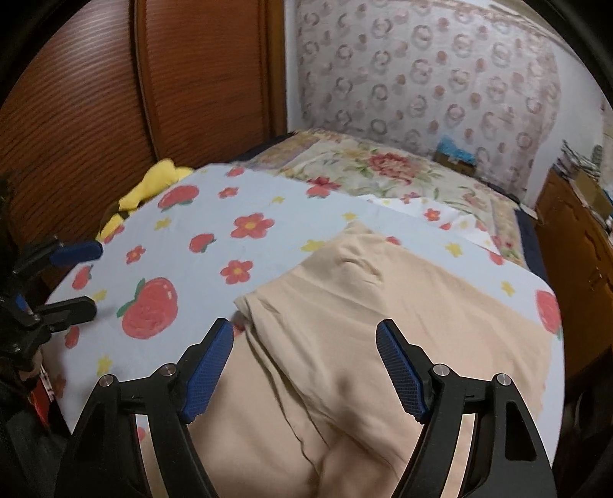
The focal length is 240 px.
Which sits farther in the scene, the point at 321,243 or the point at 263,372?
the point at 321,243

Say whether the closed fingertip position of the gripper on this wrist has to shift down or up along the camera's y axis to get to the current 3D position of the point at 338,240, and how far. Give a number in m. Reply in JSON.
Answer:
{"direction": "up", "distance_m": 0.056}

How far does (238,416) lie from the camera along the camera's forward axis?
4.75 inches

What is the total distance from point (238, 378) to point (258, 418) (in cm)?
3.0

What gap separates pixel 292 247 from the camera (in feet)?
0.732

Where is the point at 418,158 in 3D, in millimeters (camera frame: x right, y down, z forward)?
(587, -540, 1077)

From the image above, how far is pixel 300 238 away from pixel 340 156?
912 mm

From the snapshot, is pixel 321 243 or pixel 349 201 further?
pixel 349 201

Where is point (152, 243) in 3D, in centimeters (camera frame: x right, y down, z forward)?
(-17.4, -1.9, 22.8)

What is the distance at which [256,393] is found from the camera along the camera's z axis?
13.3 centimetres

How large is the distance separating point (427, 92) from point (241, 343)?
1.910 meters

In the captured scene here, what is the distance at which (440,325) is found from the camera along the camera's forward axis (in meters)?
0.163

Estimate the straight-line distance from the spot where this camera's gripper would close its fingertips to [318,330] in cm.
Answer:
3.8

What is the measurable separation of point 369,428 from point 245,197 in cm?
27.3

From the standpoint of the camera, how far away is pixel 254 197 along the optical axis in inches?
11.18

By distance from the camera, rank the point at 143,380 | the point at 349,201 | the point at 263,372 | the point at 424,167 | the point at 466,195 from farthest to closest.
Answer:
the point at 424,167 → the point at 466,195 → the point at 349,201 → the point at 263,372 → the point at 143,380

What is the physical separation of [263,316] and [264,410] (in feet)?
0.222

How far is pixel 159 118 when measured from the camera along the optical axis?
640 mm

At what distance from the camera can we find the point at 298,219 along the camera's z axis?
0.832 feet

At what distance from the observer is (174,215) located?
0.864 feet

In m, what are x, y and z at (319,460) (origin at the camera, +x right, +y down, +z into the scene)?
(0.007, 0.115, 0.103)

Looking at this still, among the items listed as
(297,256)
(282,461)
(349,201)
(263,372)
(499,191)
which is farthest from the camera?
(499,191)

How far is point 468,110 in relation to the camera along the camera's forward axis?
45.17 inches

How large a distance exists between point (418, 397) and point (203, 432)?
0.419ft

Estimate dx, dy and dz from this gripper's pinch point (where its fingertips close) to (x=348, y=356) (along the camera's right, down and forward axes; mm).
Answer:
(26, 27, 21)

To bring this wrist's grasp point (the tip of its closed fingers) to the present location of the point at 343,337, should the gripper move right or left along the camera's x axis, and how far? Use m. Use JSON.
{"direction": "right", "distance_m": 0.024}

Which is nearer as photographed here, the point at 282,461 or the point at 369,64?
the point at 282,461
